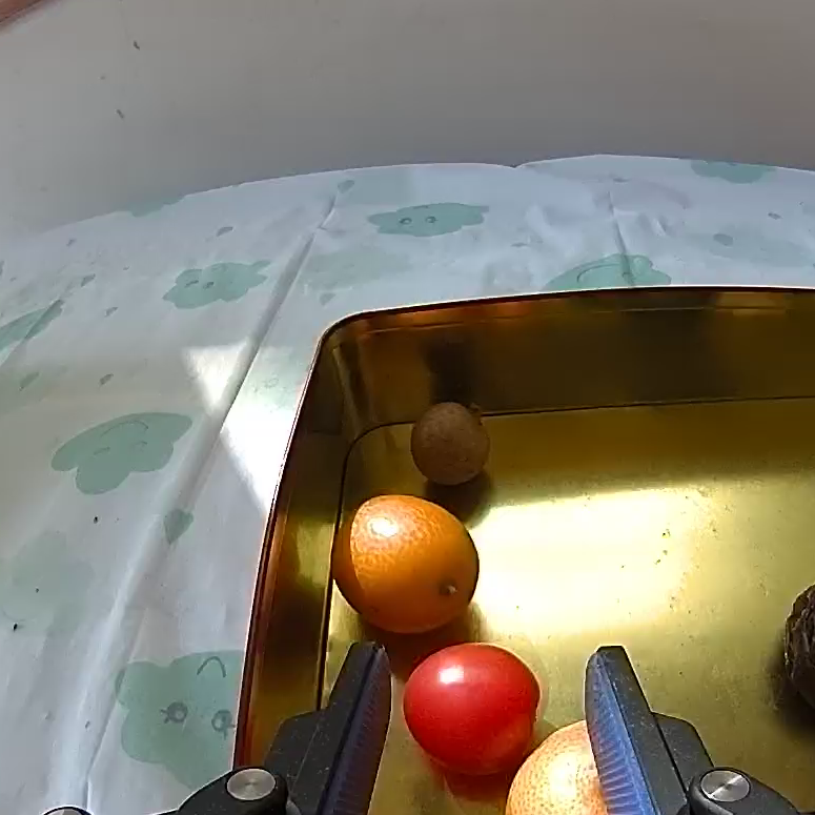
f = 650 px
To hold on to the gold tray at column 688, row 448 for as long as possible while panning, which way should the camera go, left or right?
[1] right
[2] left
1
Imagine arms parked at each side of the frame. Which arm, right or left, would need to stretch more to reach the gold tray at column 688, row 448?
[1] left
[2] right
1
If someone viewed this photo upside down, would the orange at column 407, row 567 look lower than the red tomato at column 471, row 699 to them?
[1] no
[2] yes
2
